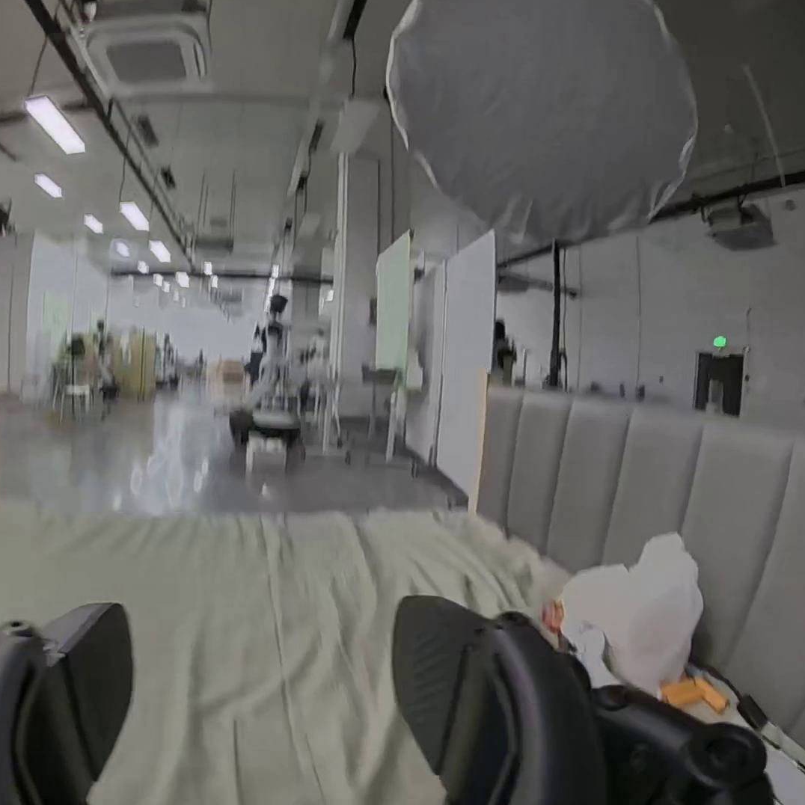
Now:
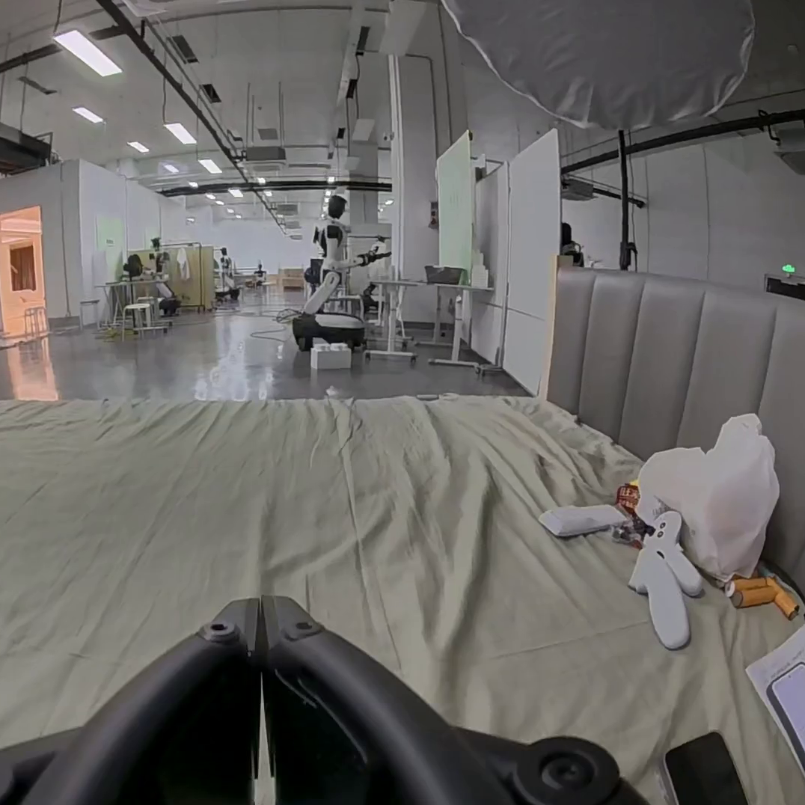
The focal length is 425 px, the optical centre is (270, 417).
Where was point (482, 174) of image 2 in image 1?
[420, 274]
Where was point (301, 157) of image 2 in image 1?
[248, 249]
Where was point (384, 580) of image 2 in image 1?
[310, 719]
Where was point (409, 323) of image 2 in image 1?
[345, 418]
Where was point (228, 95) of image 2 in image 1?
[184, 182]
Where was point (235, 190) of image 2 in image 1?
[182, 276]
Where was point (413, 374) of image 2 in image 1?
[347, 473]
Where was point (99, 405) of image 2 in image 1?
[33, 510]
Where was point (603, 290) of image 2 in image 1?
[531, 409]
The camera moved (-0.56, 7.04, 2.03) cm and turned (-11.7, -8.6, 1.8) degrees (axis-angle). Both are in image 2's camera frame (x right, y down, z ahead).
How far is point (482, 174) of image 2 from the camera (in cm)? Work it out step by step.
Same point in image 1: (420, 274)
Lens distortion: too large to triangulate
Estimated depth ≈ 333.0 cm
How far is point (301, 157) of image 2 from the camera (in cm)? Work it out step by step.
Same point in image 1: (248, 249)
Lens distortion: too large to triangulate
Estimated depth ≈ 672.2 cm
